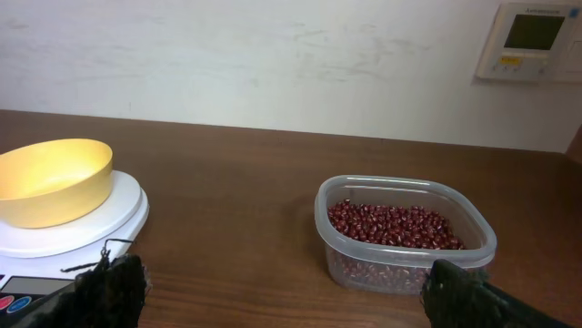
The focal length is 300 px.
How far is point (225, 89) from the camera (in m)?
0.60
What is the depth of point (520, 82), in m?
0.55
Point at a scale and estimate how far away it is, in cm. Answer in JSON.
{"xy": [47, 250], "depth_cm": 27.1}
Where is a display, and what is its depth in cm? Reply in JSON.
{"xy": [534, 30], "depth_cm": 50.2}
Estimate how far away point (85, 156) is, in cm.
35.5
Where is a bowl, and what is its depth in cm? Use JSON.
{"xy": [55, 172], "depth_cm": 35.0}
